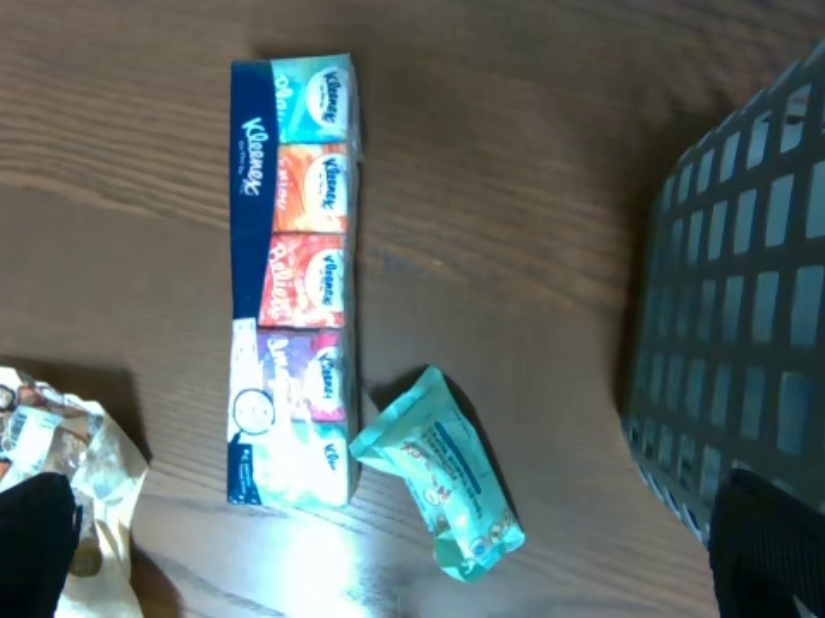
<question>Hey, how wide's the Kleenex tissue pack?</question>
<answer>Roughly 7.0 cm.</answer>
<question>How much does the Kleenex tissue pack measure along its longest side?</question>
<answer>close to 26.4 cm</answer>
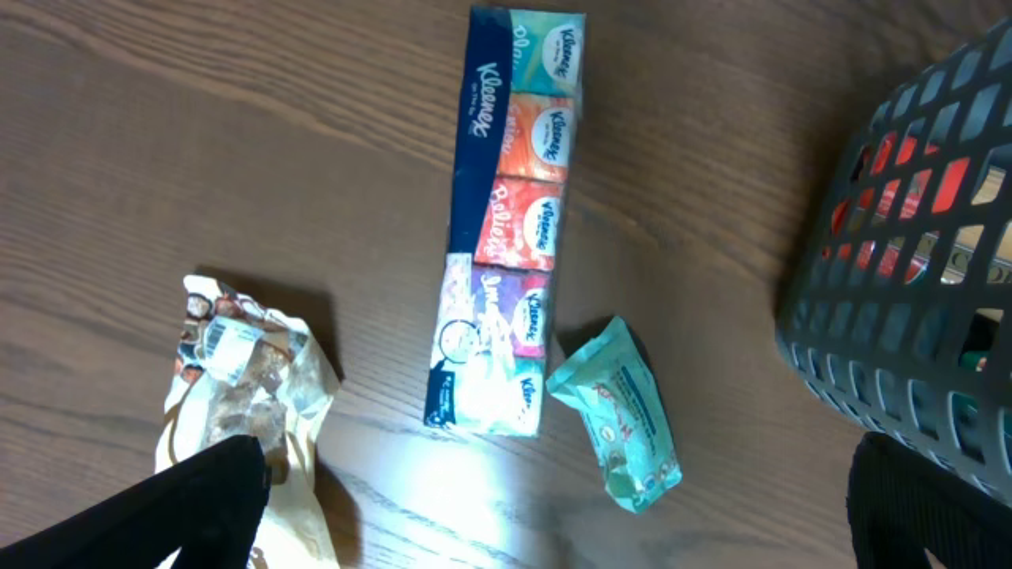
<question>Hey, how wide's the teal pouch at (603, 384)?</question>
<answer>Roughly 5.5 cm.</answer>
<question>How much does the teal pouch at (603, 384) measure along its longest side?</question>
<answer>close to 11.4 cm</answer>
